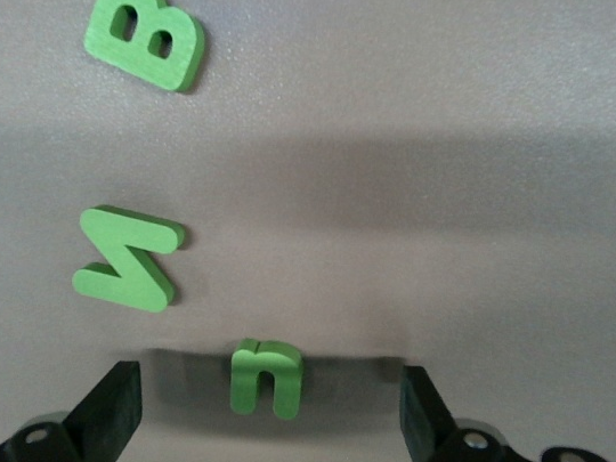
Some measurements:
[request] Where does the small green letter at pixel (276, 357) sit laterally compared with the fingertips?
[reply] 0.003 m right
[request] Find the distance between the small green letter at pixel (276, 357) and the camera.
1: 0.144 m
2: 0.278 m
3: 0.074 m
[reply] 1
